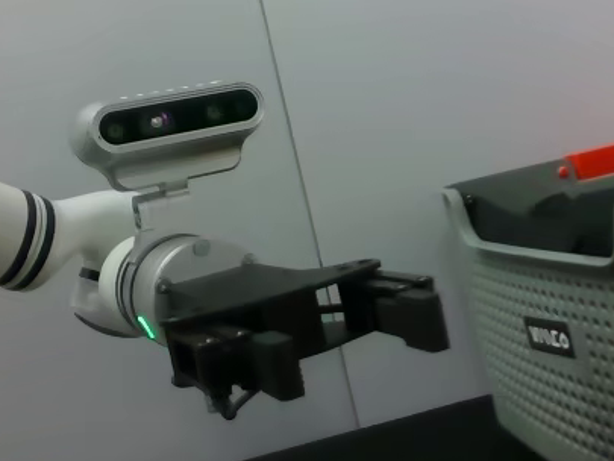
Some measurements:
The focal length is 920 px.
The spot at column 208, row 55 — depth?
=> 0.750 metres
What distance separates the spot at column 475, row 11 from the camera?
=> 0.798 metres
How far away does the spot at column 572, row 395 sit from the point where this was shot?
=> 0.565 metres
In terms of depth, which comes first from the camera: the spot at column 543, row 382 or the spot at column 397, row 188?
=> The spot at column 543, row 382
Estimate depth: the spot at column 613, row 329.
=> 0.505 metres
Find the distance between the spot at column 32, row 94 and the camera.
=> 0.725 metres
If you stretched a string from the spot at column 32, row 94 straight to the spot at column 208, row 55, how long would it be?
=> 0.145 metres
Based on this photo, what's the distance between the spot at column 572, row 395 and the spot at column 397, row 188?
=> 0.282 metres
